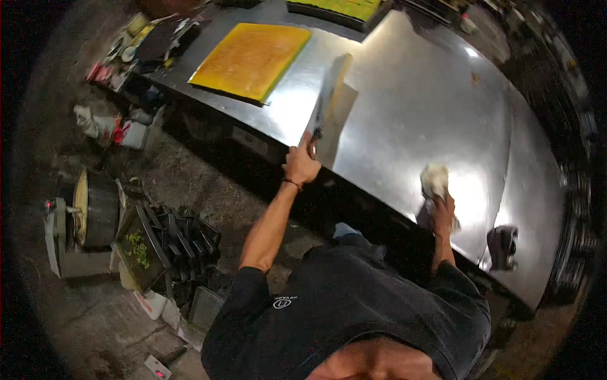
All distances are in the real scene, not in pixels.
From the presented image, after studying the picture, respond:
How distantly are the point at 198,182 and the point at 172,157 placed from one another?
453 mm

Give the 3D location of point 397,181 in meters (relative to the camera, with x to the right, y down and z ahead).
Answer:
(0.289, -0.024, 0.583)

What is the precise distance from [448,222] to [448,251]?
0.11 meters

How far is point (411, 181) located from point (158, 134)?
2180mm

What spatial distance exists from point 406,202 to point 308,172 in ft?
1.14

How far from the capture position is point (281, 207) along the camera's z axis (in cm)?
42.9

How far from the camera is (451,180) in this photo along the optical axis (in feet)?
1.75

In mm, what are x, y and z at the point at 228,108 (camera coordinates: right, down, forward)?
(-297, -306, 646)

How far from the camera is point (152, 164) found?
147.9 centimetres

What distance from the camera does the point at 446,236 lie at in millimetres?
469

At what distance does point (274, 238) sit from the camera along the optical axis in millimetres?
409

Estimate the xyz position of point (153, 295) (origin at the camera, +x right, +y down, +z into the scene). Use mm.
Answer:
(-1293, 888, 1053)

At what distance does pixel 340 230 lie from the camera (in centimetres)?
76.4

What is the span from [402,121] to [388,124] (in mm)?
59

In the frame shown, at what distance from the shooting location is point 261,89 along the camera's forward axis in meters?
0.63

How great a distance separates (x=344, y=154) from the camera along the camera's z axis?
603 millimetres

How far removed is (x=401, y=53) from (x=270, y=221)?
2.851 feet

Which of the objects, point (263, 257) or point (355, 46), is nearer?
point (263, 257)

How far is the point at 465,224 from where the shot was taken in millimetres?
505
